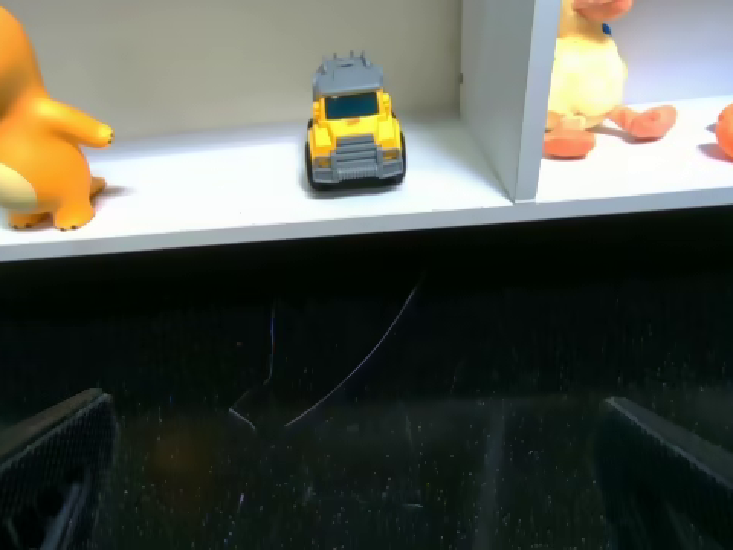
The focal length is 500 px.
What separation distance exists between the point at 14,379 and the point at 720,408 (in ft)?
1.47

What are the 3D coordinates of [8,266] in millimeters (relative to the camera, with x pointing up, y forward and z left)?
(8, 463, 358)

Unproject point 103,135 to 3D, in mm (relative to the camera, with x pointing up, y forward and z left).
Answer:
(89, 302, 168)

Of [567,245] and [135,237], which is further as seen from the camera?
[567,245]

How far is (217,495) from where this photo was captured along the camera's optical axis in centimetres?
25.2

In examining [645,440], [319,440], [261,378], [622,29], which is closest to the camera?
[645,440]

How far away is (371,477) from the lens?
26.0cm

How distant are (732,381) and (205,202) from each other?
0.34m

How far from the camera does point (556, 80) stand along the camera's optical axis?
345 millimetres

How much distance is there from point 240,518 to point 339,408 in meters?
0.09

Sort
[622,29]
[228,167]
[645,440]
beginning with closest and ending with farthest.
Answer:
1. [645,440]
2. [228,167]
3. [622,29]

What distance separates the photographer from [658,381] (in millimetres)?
310

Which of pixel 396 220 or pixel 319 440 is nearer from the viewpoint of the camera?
pixel 319 440

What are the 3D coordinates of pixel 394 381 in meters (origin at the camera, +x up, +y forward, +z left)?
(-0.067, 0.317, -0.017)

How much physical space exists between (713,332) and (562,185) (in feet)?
0.47

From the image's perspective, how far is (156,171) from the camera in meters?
0.39

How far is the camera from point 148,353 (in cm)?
34.7

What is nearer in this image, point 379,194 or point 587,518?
point 587,518

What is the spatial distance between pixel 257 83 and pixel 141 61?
104 millimetres

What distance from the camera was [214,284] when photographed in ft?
1.38

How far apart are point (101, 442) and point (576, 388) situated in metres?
0.28

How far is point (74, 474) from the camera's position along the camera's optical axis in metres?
0.08

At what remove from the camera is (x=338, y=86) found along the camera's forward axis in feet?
1.00
